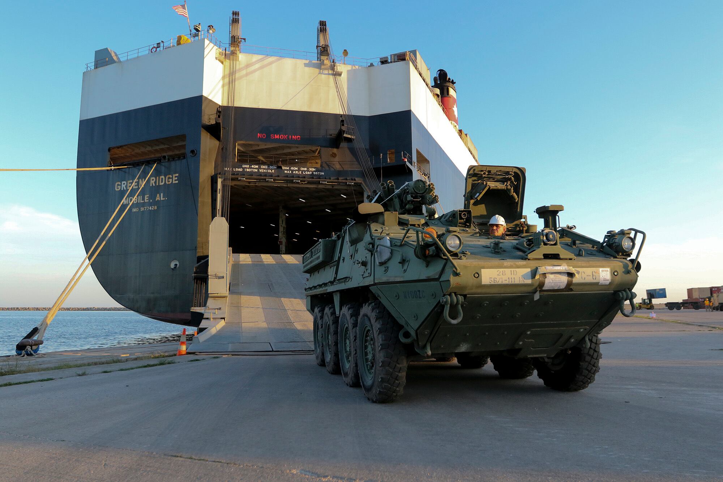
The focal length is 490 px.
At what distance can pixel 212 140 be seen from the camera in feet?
86.0

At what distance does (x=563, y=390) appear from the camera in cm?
577

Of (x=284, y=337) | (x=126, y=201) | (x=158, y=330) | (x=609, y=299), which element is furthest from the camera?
(x=158, y=330)

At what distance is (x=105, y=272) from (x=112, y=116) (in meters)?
8.92

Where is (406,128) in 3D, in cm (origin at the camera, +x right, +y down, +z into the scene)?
(259, -642, 2772)

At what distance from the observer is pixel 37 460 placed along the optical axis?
3.16m

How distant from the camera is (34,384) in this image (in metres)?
6.68

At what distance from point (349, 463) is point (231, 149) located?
79.9ft

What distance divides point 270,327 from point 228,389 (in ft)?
26.8

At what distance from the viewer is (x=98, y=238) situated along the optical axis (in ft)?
76.1

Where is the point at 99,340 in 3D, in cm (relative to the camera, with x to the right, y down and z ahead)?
(-1623, 613, 3006)

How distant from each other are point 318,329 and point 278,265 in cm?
1531

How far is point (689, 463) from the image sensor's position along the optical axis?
9.89 feet

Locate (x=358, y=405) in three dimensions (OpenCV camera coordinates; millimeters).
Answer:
(-28, 1716, 5078)

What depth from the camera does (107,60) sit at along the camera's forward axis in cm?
2914

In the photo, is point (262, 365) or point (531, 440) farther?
point (262, 365)

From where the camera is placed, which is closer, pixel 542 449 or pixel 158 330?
pixel 542 449

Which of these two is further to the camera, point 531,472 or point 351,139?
point 351,139

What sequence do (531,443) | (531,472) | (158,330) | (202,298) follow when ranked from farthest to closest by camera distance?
(158,330)
(202,298)
(531,443)
(531,472)

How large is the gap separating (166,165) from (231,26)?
29.8ft

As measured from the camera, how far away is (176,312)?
24.5 metres

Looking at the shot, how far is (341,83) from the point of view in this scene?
2830 centimetres

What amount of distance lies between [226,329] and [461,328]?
10.1 meters
